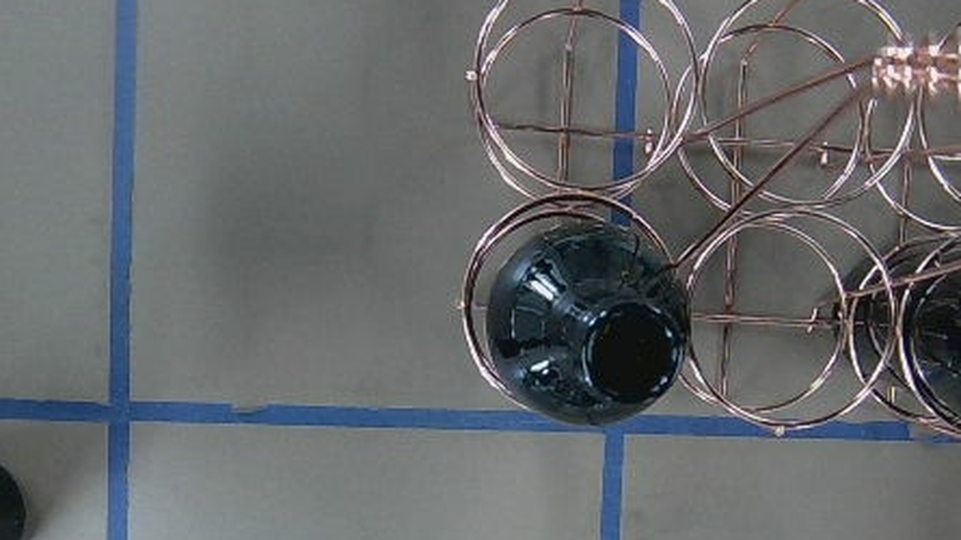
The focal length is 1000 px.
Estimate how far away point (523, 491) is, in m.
0.50
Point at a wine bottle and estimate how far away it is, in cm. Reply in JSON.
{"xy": [629, 327], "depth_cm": 24.4}
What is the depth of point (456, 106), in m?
0.49
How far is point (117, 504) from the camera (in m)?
0.49
